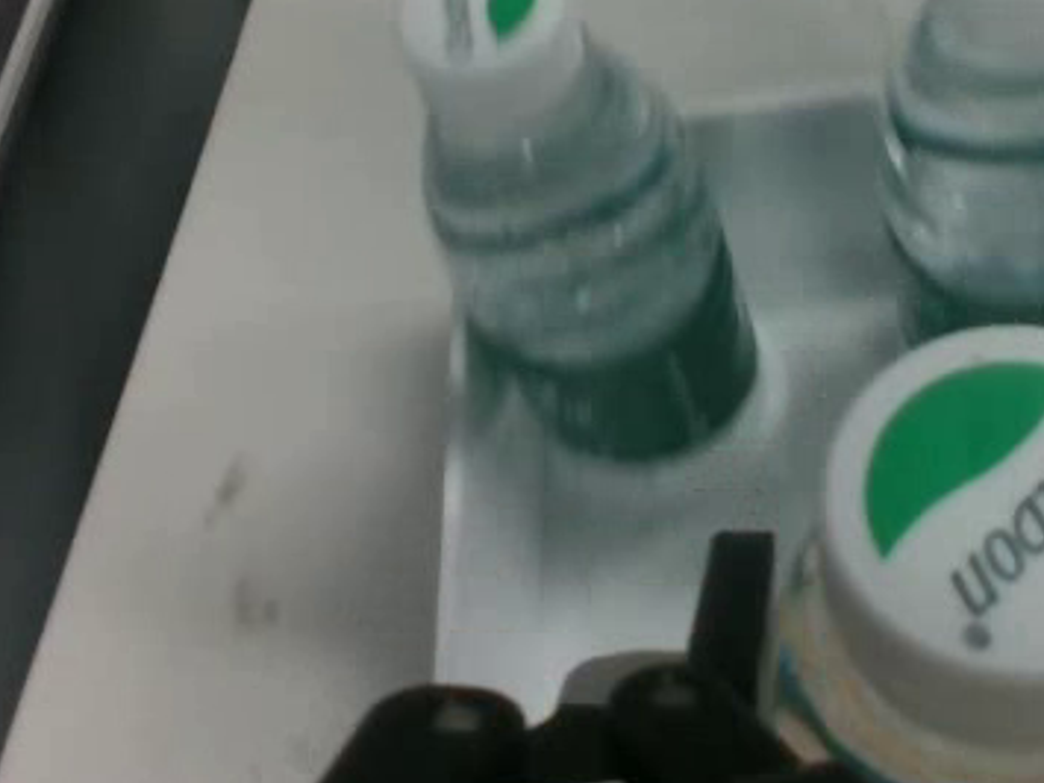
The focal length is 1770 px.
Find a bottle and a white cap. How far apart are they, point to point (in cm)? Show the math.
Bottle: at (577, 228), depth ~ 35.4 cm
White cap: at (1021, 495), depth ~ 14.6 cm
Gap in the image plane ~ 5.8 cm
Depth gap = 35.4 - 14.6 = 20.8 cm
Straight-line distance = sqrt(gap in the image plane**2 + depth gap**2) = sqrt(5.8**2 + 20.8**2) = 21.6 cm
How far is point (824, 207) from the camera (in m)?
0.472
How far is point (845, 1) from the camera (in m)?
0.541
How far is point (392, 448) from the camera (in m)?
0.498
